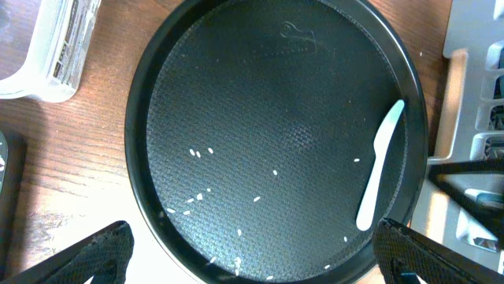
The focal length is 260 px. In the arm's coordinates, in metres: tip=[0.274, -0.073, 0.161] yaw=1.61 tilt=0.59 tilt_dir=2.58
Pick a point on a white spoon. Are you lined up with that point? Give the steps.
White spoon: pixel (386, 130)
Spot straight below the gripper: (191, 179)
Error right in the image ~ 0.243 m
Error up in the image ~ 0.057 m
Image right, in the arm's axes = (cos(yaw), sin(yaw)) = (cos(1.61), sin(1.61)) = (-0.039, 0.999)
Image up, in the arm's axes = (-sin(yaw), cos(yaw)) = (-0.999, -0.039)
Move = error right * image right + error up * image up = 0.243 * (-0.039, 0.999) + 0.057 * (-0.999, -0.039) = (-0.066, 0.241) m
Goal = tip + move = (0.274, -0.073) + (-0.066, 0.241) = (0.208, 0.168) m
Length of the move = sqrt((-0.066)**2 + 0.241**2) = 0.250 m
Lined up (within 0.02 m)? 0.250 >= 0.02, so no
